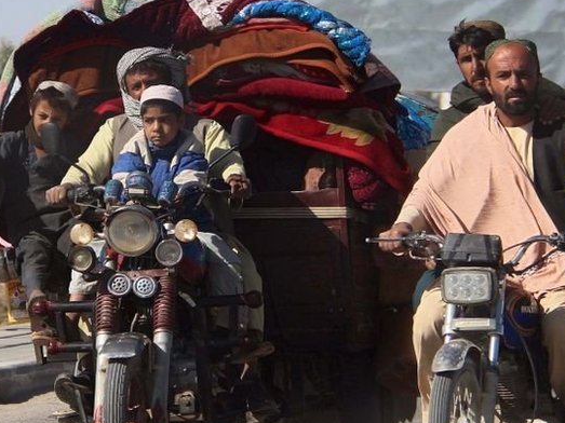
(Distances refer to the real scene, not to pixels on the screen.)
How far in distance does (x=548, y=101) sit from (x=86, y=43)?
2359 mm

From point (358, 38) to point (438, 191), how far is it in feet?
5.08

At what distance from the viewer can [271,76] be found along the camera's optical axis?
7680mm

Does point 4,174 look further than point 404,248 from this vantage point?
Yes

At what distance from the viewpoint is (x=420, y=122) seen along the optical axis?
8.59 metres

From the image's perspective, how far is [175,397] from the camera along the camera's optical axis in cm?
675

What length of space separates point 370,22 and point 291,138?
15.9m

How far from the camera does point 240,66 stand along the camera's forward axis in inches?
306

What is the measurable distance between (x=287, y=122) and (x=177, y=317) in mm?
1064

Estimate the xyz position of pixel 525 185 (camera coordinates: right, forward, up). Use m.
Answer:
(0.87, 6.27, 0.09)

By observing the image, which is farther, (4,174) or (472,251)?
(4,174)

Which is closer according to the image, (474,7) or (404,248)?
(404,248)

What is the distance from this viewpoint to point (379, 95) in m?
7.77

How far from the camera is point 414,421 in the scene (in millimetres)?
10252

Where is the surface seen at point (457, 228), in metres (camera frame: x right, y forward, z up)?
(0.63, 6.30, -0.06)

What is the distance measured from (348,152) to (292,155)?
0.33 metres

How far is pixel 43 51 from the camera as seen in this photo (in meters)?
7.93

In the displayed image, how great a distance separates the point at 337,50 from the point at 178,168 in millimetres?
1049

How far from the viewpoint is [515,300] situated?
589 centimetres

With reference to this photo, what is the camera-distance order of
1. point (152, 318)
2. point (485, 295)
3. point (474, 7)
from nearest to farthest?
point (485, 295) < point (152, 318) < point (474, 7)

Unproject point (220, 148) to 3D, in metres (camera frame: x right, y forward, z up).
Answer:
(-0.26, 7.31, 0.26)

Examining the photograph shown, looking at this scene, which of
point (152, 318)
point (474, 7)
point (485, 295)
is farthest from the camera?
point (474, 7)

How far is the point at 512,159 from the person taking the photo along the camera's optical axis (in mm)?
6291
